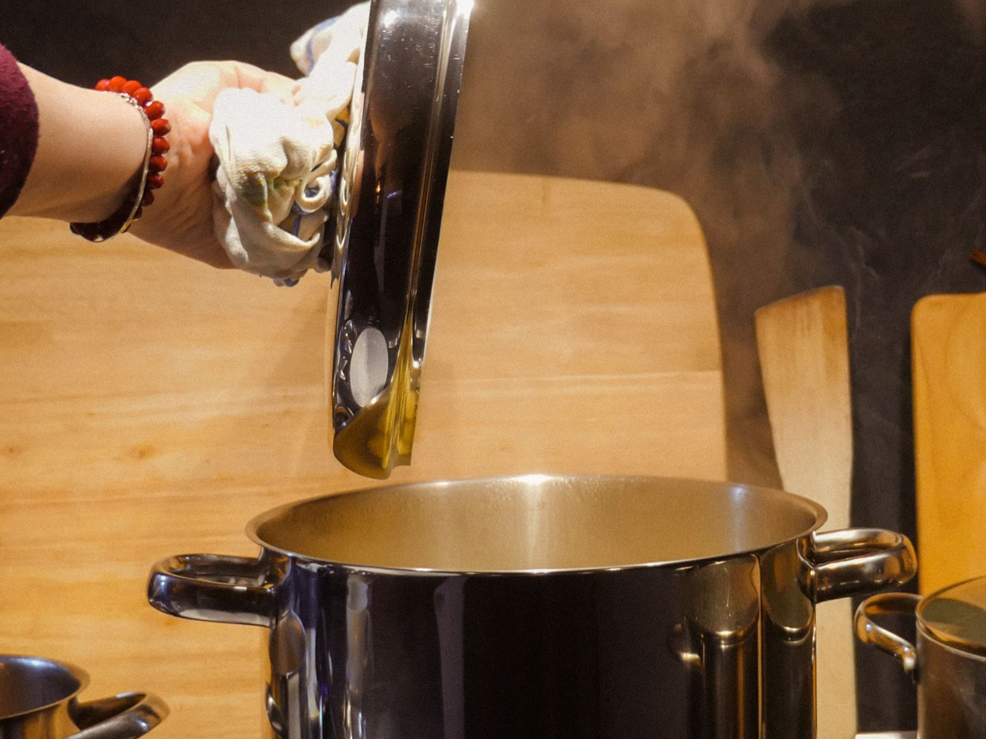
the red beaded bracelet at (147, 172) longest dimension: 6.2 cm.
